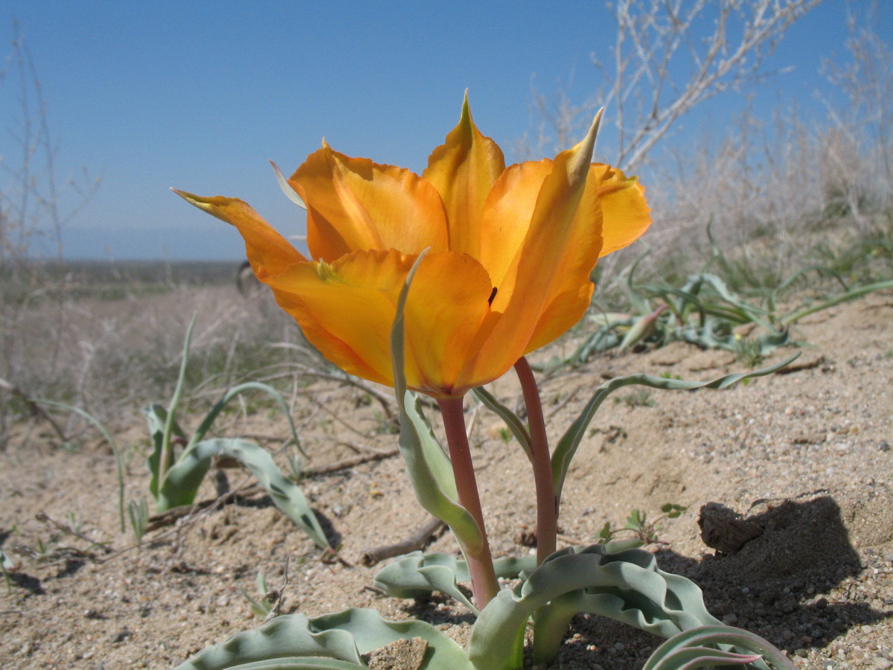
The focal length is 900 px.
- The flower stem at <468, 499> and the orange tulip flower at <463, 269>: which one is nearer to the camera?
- The orange tulip flower is nearer.
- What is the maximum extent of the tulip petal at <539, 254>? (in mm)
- I'd say 57 millimetres.
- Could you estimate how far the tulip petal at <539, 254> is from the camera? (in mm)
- Maybe 178 millimetres.
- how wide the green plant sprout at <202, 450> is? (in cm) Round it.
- I'd put it at 9 centimetres.
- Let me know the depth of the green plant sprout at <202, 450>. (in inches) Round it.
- 14 inches from the camera.
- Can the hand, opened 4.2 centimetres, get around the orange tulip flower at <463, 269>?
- no
